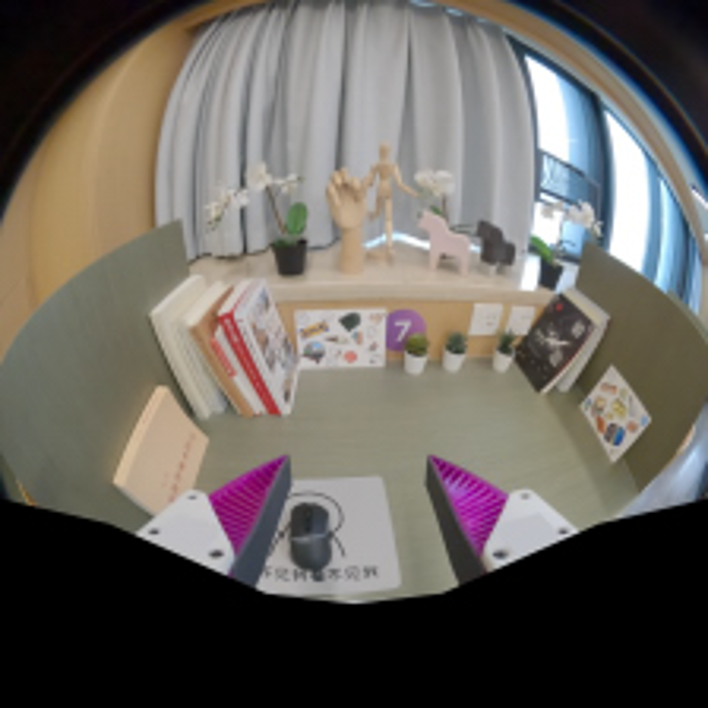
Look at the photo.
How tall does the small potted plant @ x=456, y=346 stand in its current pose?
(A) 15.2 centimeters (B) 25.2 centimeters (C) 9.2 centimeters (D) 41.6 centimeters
C
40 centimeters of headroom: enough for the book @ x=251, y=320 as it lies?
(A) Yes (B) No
A
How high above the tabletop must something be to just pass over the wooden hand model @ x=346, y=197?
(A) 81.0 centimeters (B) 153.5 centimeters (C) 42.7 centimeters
C
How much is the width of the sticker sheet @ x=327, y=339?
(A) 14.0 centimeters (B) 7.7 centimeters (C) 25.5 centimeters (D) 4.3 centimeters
A
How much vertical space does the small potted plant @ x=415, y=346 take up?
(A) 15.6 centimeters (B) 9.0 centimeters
B
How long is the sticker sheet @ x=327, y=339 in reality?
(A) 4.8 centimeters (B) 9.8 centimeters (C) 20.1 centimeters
C
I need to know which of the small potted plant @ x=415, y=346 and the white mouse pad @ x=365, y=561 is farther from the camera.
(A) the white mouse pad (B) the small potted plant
B
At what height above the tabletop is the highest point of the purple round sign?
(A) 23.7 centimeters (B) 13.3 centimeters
B
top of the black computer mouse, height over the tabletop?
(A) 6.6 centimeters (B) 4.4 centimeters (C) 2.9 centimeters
B
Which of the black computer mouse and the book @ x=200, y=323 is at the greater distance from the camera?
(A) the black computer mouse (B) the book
B
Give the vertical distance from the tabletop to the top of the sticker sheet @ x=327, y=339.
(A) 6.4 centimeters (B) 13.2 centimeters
B
